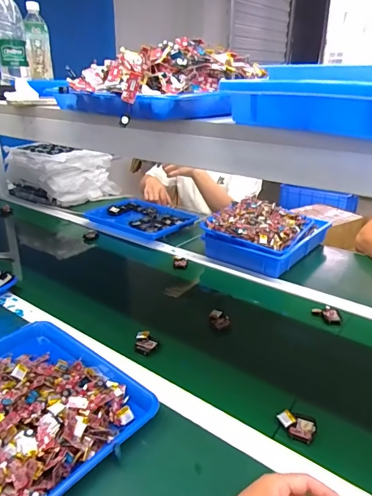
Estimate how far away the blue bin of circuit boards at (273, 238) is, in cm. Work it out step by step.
Edge pixels: (206, 219), (309, 253)
True span ~ 31.3 cm
Span in the image = sqrt((309 - 206)**2 + (253 - 219)**2) = 108 px
Focal length ~ 390 px
Distance = focal length * true span / span in the image = 390 * 31.3 / 108 = 113.0 cm
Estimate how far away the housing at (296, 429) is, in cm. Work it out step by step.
Edge pixels: (275, 417), (316, 432)
True span ~ 6.3 cm
Span in the image = sqrt((316 - 275)**2 + (432 - 417)**2) = 44 px
Distance = focal length * true span / span in the image = 390 * 6.3 / 44 = 55.8 cm
